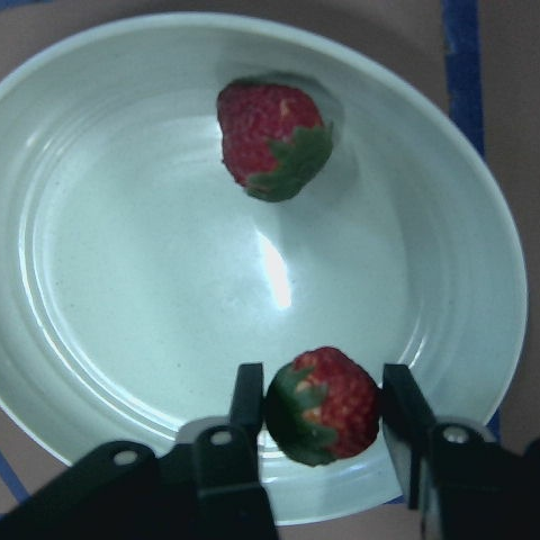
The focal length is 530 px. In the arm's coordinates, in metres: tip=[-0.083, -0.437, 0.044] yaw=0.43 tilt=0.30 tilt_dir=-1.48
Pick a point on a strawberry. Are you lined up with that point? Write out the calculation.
Strawberry: at (321, 398)
Where the gripper would land: (324, 395)
Gap right in the image ≈ -0.001 m
Gap up in the image ≈ 0.015 m
Image right, in the arm's axes = (cos(yaw), sin(yaw)) = (cos(0.43), sin(0.43)) = (0.909, 0.417)
Image up, in the arm's axes = (-sin(yaw), cos(yaw)) = (-0.417, 0.909)
Move = gap right × image right + gap up × image up = -0.001 × (0.909, 0.417) + 0.015 × (-0.417, 0.909) = (-0.007, 0.013) m
Goal = tip + move = (-0.083, -0.437) + (-0.007, 0.013) = (-0.090, -0.424) m
Length of the move = √((-0.007)² + 0.013²) = 0.015 m
Lined up (within 0.02 m)? 0.015 < 0.02, so yes
